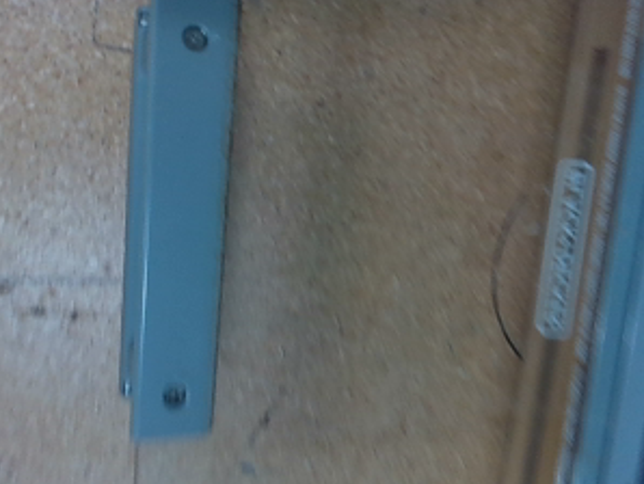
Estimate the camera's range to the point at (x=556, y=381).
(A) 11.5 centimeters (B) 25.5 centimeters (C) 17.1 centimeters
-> B
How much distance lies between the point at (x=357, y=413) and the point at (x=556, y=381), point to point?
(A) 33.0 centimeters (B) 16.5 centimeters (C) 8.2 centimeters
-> C
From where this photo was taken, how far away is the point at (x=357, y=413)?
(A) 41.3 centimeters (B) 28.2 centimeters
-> B
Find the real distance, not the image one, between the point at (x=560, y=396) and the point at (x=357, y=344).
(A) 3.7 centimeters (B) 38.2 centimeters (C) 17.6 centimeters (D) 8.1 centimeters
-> D
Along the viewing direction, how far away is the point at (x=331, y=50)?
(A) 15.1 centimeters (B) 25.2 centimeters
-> B
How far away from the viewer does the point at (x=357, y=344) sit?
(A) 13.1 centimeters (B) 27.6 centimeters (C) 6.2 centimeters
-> B
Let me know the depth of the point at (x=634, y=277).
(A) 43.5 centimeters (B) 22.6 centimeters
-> B
